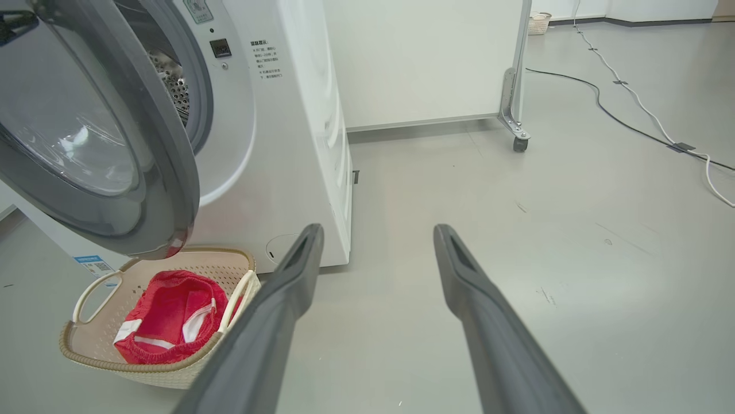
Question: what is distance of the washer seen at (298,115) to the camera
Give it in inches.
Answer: 15.4

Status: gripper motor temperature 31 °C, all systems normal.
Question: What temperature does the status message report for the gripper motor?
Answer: The status message reports a gripper motor temperature of 31 °C.

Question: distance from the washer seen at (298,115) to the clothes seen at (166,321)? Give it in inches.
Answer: 14.8

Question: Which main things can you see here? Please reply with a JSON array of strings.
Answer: ["washing machine", "basket", "fabric", "white panel on a wheeled frame", "cables", "gripper fingers", "floor"]

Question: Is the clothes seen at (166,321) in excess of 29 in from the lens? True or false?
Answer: False.

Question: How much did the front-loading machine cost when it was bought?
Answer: I can't tell what the machine cost from this photo.

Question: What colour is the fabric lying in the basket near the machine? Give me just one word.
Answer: Red

